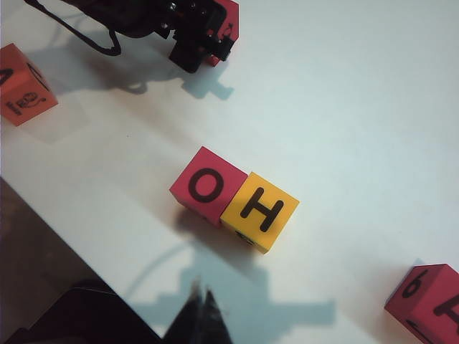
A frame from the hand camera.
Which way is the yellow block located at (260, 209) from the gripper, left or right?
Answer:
right
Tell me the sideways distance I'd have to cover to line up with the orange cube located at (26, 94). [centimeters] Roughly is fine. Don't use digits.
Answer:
twenty-one centimetres left
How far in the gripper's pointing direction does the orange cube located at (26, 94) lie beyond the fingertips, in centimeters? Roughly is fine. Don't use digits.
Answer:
twenty-six centimetres
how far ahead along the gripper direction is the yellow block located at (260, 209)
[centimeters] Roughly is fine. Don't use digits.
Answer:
sixteen centimetres
